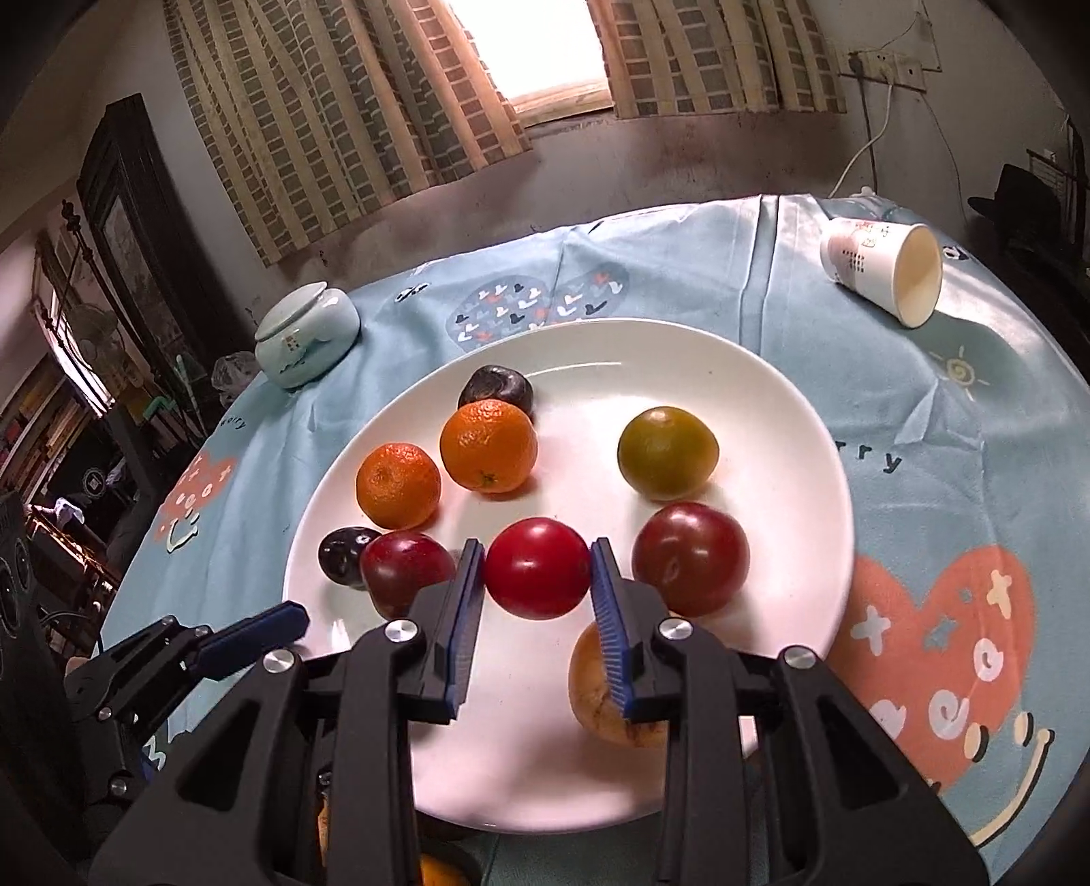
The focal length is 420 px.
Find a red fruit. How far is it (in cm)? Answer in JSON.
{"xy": [537, 567], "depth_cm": 11.1}
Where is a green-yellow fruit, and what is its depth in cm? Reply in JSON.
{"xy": [668, 451], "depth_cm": 15.6}
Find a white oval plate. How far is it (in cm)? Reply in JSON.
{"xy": [783, 408], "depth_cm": 16.1}
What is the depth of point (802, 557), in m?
0.122
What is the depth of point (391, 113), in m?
0.601
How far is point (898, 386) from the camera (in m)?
0.166
